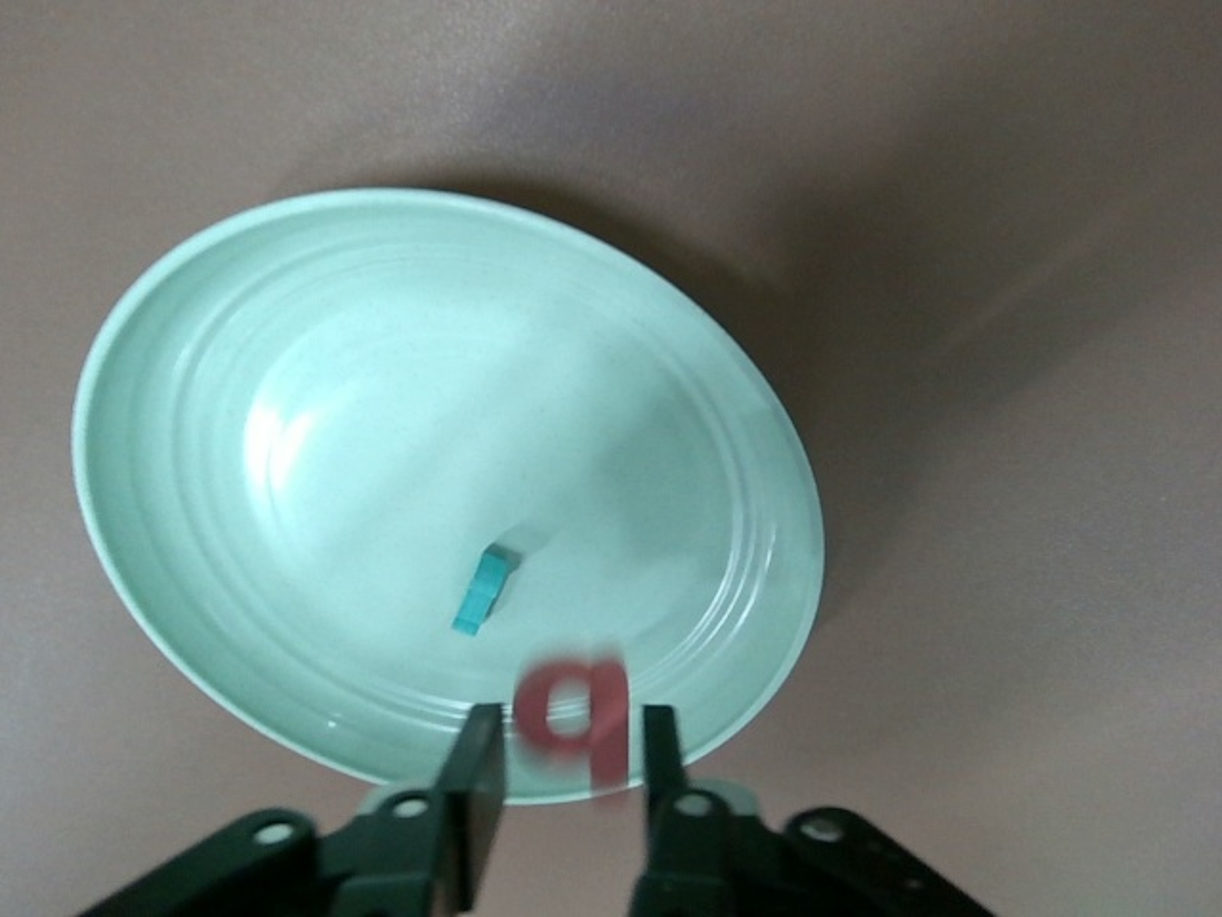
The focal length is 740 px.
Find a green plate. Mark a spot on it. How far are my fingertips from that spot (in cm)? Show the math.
Where the fingertips would meet: at (570, 746), depth ≈ 16.4 cm
Green plate: at (287, 344), depth ≈ 19.0 cm
Forward = object depth - fingertip depth = 19.0 - 16.4 = 2.6 cm
Right of the fingertips ≈ -7.4 cm
Down from the fingertips ≈ -9.4 cm
Total distance = √(forward² + right² + down²) = √(2.6² + (-7.4)² + (-9.4)²) = 12.2 cm
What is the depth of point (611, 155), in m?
0.17
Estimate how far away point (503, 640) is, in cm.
23.6
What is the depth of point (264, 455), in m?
0.21
